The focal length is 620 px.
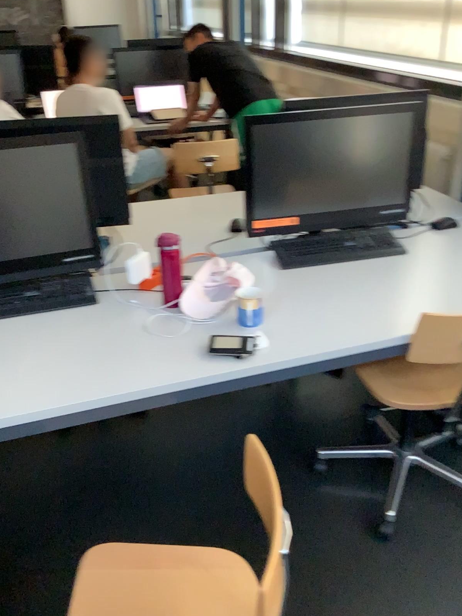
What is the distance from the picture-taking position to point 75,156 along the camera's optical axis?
71.5 inches

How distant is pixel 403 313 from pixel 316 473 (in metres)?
0.78

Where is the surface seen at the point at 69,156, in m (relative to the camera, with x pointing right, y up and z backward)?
(-0.46, 0.43, -1.77)

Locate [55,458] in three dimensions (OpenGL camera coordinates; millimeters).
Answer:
(-649, -557, -2296)

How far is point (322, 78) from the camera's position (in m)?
4.15

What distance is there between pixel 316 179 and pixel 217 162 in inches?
65.3

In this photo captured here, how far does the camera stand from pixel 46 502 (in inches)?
82.8

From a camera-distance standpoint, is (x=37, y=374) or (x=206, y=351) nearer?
(x=37, y=374)

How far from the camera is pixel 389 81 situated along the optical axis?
11.6 ft

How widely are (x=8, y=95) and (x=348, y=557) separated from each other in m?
3.86

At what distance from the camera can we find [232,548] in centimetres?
187

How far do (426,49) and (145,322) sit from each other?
11.4 ft

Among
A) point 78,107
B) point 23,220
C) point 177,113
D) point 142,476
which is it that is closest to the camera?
point 23,220

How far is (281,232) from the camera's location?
83.7 inches

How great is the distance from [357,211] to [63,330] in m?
1.12

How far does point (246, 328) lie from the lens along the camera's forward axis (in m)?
1.62

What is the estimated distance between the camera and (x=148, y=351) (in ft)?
5.21

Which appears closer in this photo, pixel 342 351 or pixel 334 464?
pixel 342 351

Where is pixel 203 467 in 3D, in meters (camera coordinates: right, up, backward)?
(-0.10, -0.58, -2.26)

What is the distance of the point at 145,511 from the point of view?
2.05 metres

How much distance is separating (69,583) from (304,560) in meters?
0.69

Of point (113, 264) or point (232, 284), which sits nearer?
point (232, 284)

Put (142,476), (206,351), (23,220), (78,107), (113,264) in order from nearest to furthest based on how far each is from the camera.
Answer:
1. (206,351)
2. (23,220)
3. (113,264)
4. (142,476)
5. (78,107)
